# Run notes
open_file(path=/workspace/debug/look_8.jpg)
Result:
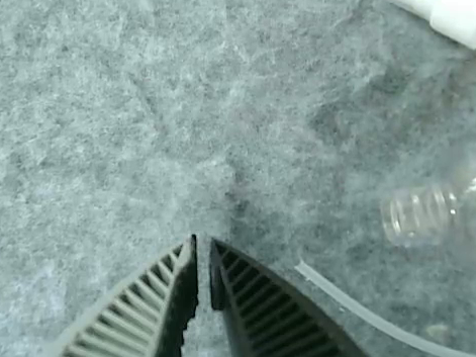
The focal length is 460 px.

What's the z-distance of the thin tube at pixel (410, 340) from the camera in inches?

6.4 inches

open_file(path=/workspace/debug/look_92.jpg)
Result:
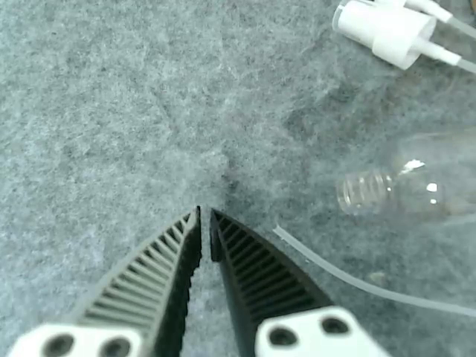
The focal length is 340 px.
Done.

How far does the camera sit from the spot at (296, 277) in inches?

3.7 inches

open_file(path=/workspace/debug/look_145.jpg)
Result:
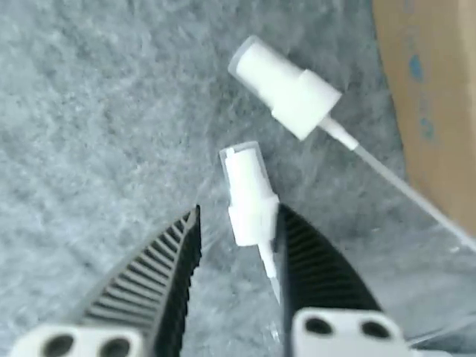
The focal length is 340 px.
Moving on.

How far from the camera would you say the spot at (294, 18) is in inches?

5.2 inches

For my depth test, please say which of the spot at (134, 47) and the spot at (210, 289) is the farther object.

the spot at (210, 289)

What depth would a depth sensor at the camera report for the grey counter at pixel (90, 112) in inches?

5.6 inches

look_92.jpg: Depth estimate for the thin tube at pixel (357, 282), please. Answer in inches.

6.6 inches

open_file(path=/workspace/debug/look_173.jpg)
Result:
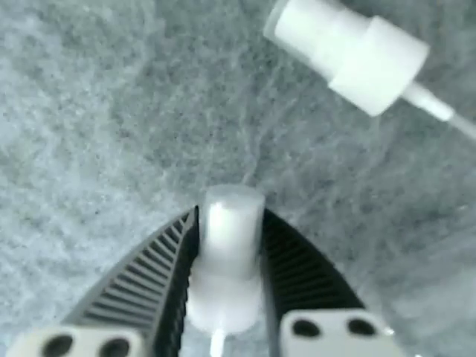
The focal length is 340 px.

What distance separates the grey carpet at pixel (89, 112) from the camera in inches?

4.6 inches

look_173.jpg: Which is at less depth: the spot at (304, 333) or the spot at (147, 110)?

the spot at (304, 333)

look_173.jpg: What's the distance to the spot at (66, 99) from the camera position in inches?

4.5 inches

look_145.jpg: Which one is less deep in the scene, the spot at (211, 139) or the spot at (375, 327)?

the spot at (375, 327)

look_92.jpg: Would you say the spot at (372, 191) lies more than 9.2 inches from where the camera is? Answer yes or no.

no

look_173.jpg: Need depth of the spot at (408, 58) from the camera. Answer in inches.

3.6 inches

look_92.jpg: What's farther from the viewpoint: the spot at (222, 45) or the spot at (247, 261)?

the spot at (222, 45)

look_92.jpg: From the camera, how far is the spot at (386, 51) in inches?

6.4 inches

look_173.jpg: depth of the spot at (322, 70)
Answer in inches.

4.0 inches

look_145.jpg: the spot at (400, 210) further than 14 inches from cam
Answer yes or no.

no

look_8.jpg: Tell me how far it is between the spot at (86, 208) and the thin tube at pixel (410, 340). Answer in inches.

4.9 inches

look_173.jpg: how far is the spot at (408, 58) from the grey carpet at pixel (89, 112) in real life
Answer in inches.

3.9 inches

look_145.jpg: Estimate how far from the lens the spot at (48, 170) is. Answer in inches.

5.9 inches

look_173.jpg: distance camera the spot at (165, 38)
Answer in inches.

4.2 inches

